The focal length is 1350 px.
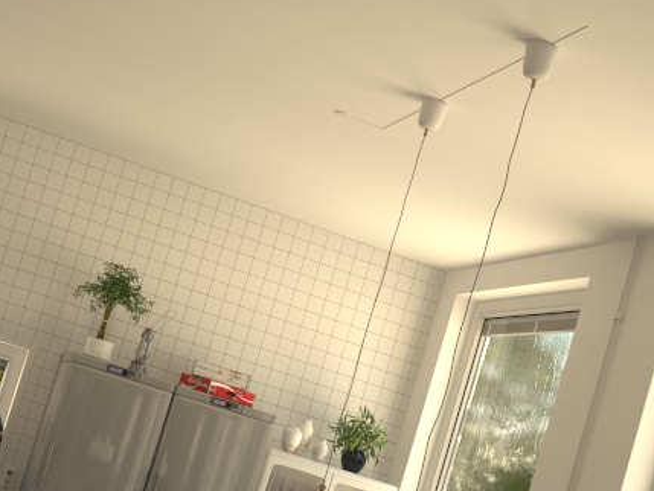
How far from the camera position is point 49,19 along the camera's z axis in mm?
5330

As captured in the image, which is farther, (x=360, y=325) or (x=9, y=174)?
(x=360, y=325)

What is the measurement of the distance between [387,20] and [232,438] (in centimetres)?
333

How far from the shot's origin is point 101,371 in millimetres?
6915

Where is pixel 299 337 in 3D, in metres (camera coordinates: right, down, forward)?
(-0.16, 0.53, 7.79)

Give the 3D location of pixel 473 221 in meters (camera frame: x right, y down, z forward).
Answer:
(0.70, -0.11, 6.65)

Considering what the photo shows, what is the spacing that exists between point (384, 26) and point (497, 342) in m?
3.46

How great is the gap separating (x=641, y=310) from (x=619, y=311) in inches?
5.2

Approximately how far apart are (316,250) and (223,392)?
3.71ft

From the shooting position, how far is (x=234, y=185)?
24.3 ft

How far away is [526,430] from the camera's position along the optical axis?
22.4 feet

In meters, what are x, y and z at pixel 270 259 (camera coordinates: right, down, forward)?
(-0.33, 0.08, 7.78)

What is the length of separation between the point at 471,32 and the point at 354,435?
12.1 feet

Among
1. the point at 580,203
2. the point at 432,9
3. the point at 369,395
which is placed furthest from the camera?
the point at 369,395

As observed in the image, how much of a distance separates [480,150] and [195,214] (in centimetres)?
263

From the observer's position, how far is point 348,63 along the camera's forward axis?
4837 millimetres

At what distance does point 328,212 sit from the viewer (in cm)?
740

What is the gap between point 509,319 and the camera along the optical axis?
748 cm

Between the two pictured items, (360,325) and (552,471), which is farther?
(360,325)

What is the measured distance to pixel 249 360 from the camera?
25.2 ft

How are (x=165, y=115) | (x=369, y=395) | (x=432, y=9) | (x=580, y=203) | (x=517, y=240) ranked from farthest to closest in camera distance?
(x=369, y=395), (x=517, y=240), (x=165, y=115), (x=580, y=203), (x=432, y=9)

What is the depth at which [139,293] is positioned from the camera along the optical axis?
696cm

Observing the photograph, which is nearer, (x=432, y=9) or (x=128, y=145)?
(x=432, y=9)
